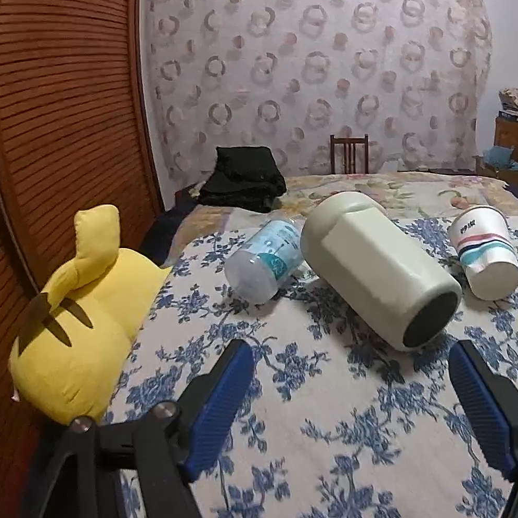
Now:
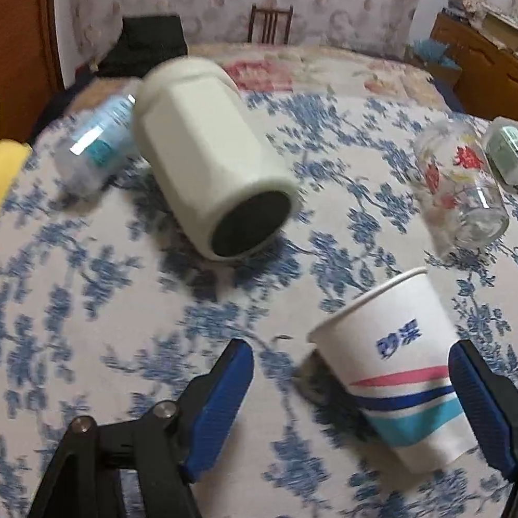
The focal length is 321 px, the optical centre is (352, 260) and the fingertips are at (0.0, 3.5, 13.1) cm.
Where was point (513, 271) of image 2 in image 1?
out of view
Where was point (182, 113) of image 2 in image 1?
[363, 235]
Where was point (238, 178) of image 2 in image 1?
[425, 283]
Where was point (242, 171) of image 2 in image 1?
[426, 278]
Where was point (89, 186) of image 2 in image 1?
[266, 295]
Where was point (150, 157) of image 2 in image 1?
[331, 271]
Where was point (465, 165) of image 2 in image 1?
out of view
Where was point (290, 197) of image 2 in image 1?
[458, 297]
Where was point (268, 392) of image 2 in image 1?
[455, 444]
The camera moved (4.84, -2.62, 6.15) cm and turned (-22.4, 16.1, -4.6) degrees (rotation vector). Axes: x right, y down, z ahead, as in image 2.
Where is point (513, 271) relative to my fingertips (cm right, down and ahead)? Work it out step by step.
Same point in image 1: out of view, so can't triangulate
Estimated depth: about 25.7 cm
Right of the camera: about 14.2 cm
Down from the camera: about 1.0 cm
From the fingertips = (right, down, depth) - fingertips = (14.2, 1.0, 25.7) - (0.0, 3.5, 13.1) = (14.2, -2.5, 12.6) cm
Would closing now pinch that exact spot? no
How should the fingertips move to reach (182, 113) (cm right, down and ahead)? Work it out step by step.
Same point in image 1: (363, 235)
Lens distortion: too large to triangulate
Estimated depth: about 15.5 cm
Right of the camera: about -10.0 cm
Down from the camera: about -8.7 cm
From the fingertips = (right, down, depth) - fingertips = (-10.0, -8.7, 15.5) - (0.0, 3.5, 13.1) = (-10.0, -12.2, 2.4) cm
Would closing now pinch that exact spot? no
